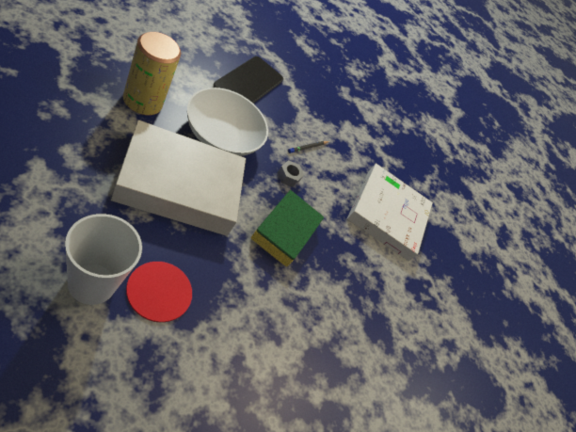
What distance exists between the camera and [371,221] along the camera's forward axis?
0.894m

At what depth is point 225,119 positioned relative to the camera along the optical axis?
35.82 inches

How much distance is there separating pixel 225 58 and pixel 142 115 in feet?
0.843

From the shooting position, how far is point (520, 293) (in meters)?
1.011

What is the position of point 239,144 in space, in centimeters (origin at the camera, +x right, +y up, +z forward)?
(-8.5, 12.6, 89.0)

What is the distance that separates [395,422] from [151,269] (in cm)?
40.7

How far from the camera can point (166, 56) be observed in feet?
2.479

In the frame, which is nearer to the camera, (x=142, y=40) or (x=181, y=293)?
(x=181, y=293)

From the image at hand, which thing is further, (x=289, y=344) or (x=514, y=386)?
(x=514, y=386)

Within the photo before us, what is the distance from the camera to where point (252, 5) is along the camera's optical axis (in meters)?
1.163

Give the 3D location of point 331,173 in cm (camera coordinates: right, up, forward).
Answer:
(8.3, 8.0, 96.1)

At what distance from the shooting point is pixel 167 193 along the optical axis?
720 millimetres

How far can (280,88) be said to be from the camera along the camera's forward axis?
1038 mm

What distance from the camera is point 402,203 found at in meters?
0.959

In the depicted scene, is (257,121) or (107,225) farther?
(257,121)

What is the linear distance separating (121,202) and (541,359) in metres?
0.783

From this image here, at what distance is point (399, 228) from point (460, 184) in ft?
0.969
